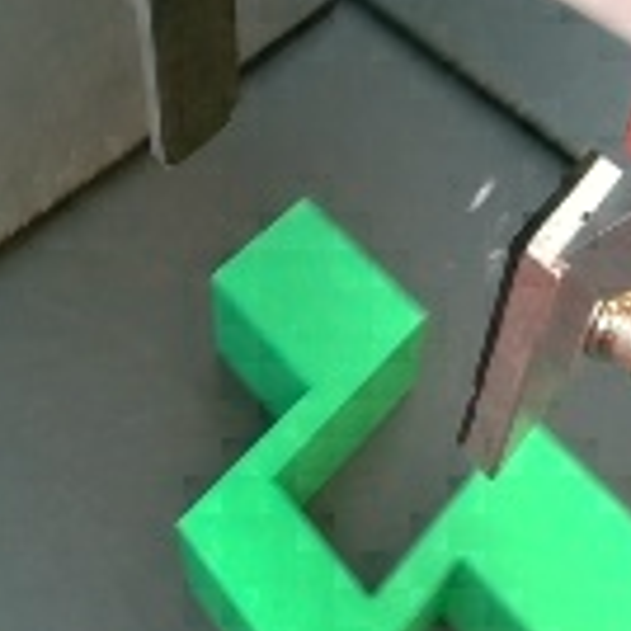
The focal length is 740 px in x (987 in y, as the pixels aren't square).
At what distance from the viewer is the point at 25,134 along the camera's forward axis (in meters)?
0.298

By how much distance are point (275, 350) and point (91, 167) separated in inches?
4.76

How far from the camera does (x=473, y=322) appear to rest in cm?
29.4

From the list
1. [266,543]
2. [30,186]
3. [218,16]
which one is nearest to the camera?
[218,16]

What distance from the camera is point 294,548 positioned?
207 mm

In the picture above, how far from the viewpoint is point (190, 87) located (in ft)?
0.558

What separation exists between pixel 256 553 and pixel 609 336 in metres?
0.118

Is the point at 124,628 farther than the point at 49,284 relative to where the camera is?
No

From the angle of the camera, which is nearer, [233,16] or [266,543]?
[233,16]

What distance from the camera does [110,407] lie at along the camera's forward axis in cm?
26.4

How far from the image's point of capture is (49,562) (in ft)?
0.760

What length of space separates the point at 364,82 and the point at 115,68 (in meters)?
0.119

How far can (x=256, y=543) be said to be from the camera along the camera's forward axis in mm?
207

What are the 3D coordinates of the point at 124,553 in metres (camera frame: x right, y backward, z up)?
(-0.063, -0.235, -0.058)

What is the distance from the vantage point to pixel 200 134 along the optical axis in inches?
6.99

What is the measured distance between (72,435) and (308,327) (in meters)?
0.089

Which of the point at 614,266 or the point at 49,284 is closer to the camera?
the point at 614,266

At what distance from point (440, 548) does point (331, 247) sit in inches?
3.73

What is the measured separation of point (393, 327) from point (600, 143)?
0.144 metres

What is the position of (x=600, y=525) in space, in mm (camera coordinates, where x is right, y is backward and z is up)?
(83, -216, -46)

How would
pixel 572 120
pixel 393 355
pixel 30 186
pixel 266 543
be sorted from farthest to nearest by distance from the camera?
pixel 572 120 > pixel 30 186 > pixel 393 355 > pixel 266 543

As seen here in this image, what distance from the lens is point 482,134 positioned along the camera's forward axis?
352 mm

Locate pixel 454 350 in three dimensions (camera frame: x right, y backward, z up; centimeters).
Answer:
(5.3, -28.6, -1.1)
